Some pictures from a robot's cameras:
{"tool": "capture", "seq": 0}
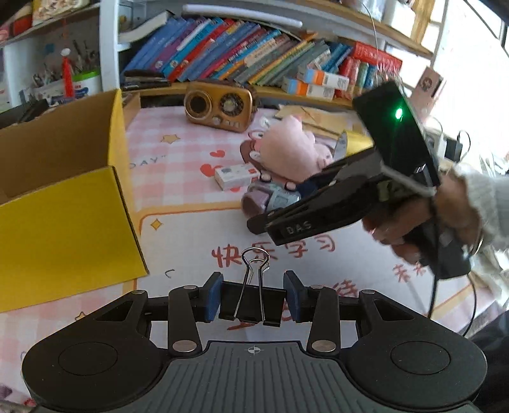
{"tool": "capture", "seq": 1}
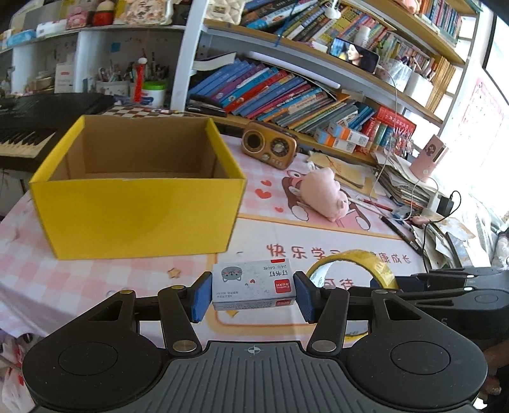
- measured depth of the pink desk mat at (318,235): 415 mm.
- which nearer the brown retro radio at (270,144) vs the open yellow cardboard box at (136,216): The open yellow cardboard box.
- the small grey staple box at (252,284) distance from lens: 128 mm.
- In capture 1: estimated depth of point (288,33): 560 mm.
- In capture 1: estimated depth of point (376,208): 580 mm.
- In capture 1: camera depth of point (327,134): 728 mm.
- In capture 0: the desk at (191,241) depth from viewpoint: 238 mm.
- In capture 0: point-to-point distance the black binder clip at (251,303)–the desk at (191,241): 126 mm.
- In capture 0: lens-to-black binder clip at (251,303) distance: 132 mm.
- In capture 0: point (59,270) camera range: 140 mm.
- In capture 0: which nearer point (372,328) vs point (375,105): Point (372,328).
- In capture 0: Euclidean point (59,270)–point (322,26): 864 mm.
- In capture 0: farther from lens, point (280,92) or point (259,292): Point (280,92).
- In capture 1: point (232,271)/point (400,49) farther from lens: Point (400,49).
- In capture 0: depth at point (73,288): 161 mm.
